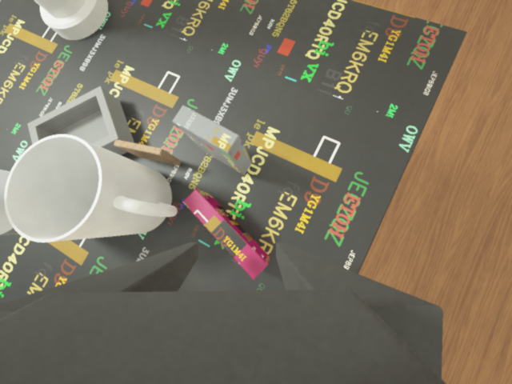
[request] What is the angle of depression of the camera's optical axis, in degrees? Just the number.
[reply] 79
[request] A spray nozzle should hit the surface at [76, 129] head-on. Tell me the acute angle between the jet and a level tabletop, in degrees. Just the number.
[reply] 90
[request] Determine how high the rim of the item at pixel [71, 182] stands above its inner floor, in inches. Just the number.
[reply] 3.6
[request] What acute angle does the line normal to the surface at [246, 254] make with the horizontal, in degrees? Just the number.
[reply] 90
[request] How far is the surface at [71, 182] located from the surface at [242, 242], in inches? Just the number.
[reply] 7.0
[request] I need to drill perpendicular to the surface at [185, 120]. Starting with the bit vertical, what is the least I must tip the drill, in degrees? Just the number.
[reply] 0
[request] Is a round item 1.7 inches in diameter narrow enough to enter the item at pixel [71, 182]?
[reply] yes
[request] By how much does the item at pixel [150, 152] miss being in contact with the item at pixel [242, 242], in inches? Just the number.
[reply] 2.1
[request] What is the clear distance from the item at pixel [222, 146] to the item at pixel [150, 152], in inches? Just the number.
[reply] 1.2
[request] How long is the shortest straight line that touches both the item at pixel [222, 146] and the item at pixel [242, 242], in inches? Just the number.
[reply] 1.5
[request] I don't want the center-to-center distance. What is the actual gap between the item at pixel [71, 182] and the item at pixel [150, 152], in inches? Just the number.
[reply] 0.4
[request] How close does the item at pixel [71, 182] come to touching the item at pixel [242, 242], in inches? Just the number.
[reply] 0.4
